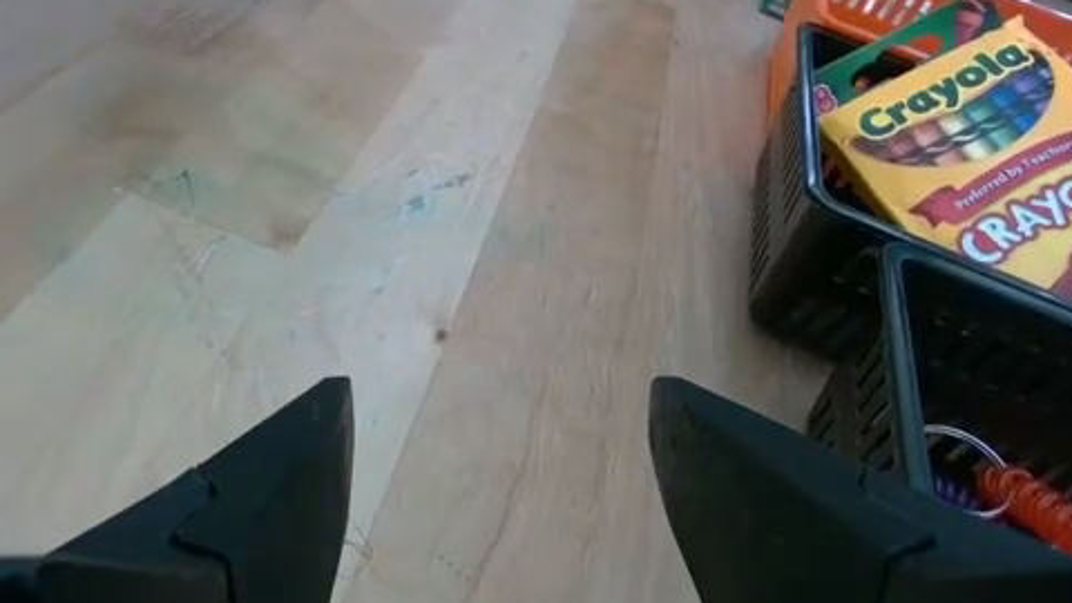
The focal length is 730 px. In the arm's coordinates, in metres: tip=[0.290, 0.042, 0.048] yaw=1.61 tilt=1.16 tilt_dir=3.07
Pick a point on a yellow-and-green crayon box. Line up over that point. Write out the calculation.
Yellow-and-green crayon box: at (986, 146)
Where the gripper would land: (414, 561)
Error right in the picture ≈ 0.150 m
Error up in the picture ≈ 0.108 m
Picture right, in the arm's axes = (cos(yaw), sin(yaw)) = (cos(1.61), sin(1.61)) = (-0.039, 0.999)
Picture up, in the arm's axes = (-sin(yaw), cos(yaw)) = (-0.999, -0.039)
Move = error right · picture right + error up · picture up = 0.150 · (-0.039, 0.999) + 0.108 · (-0.999, -0.039) = (-0.114, 0.146) m
Goal = tip + move = (0.290, 0.042) + (-0.114, 0.146) = (0.176, 0.188) m
Distance to move = √((-0.114)² + 0.146²) = 0.185 m
Lined up before moving (within 0.02 m)? 0.185 ≥ 0.02, so no
